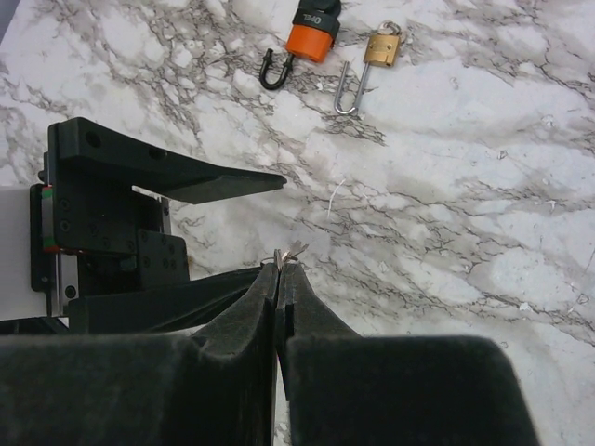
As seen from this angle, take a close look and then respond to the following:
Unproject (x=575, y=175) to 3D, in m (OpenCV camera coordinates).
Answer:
(0.232, -0.042, 0.304)

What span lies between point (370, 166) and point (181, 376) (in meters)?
0.34

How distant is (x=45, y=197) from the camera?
163mm

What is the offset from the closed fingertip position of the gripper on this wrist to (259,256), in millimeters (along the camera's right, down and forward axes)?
(-34, 15, 233)

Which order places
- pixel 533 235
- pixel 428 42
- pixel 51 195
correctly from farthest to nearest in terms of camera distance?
pixel 428 42, pixel 533 235, pixel 51 195

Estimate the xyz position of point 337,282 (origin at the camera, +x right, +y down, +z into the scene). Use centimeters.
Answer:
(3.7, 5.7, 35.8)

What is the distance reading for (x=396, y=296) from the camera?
0.34 meters

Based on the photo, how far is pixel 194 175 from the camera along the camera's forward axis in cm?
20.3

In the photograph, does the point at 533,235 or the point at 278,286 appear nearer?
the point at 278,286

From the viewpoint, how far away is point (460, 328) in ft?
1.06

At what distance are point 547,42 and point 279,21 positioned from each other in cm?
25.6

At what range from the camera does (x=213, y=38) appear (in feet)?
1.35

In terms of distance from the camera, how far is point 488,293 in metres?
0.32

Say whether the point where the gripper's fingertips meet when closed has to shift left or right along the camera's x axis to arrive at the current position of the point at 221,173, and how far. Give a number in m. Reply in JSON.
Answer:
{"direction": "left", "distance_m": 0.038}

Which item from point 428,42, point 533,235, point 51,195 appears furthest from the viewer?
point 428,42

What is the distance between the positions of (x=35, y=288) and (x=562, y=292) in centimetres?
36.7

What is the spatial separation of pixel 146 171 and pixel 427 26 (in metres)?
0.30

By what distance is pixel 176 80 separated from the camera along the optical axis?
1.391 feet

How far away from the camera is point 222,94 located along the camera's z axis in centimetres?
40.5

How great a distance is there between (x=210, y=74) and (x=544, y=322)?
1.348 ft

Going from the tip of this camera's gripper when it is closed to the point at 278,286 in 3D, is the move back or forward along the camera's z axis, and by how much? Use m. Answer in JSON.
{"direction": "back", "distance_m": 0.035}

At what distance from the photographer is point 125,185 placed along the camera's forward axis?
7.87 inches

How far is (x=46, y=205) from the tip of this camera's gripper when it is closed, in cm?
11.0

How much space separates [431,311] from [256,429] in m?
0.30

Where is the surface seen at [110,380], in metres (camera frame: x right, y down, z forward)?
(-0.016, 0.014, 0.031)

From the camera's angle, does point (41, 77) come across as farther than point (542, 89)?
Yes

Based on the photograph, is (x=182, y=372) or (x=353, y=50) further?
(x=353, y=50)
